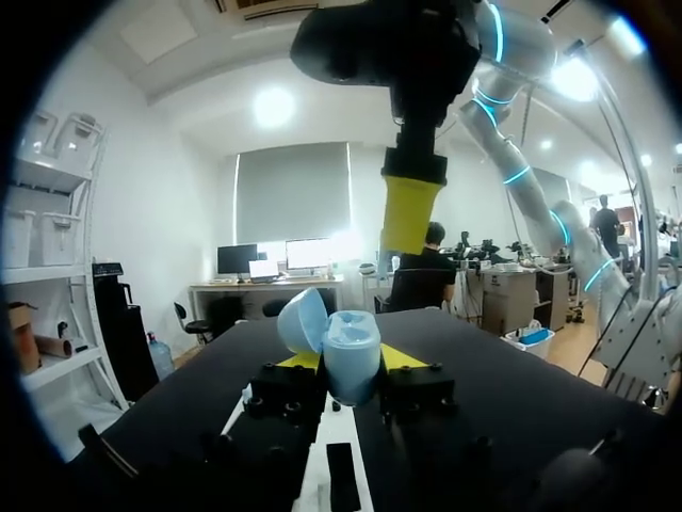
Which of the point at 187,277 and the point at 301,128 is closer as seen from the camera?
the point at 187,277

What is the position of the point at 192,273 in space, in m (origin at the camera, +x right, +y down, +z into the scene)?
(-1.742, 0.138, 2.013)

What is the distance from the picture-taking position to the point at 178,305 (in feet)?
4.607

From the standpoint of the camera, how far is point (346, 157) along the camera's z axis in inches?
105.80

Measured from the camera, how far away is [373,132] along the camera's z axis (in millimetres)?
2479

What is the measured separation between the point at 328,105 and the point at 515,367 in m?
2.459

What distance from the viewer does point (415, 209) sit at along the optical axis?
0.302 feet

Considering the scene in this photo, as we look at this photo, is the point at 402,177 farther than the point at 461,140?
No

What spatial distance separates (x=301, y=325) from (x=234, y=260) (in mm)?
2568

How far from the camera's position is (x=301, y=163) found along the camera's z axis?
2642 mm

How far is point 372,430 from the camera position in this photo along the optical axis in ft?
0.648

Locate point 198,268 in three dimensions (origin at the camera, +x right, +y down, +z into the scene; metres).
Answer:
(-1.739, 0.083, 2.133)

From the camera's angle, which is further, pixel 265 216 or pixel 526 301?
pixel 265 216

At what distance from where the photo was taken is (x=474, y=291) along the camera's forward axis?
1.894m

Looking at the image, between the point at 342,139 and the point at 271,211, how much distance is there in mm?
1308

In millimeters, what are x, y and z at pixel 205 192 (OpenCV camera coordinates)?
(-1805, -845, 2254)

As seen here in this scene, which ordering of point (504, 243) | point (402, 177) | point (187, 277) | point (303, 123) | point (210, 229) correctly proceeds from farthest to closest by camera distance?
point (504, 243) > point (210, 229) > point (303, 123) > point (187, 277) > point (402, 177)

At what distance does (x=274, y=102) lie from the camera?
5.634ft

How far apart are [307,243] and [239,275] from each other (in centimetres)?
87.4

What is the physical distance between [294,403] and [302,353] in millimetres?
34

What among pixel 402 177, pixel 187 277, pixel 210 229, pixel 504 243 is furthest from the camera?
pixel 504 243

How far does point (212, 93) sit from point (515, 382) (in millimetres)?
2518

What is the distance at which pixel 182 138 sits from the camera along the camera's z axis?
1.696 m
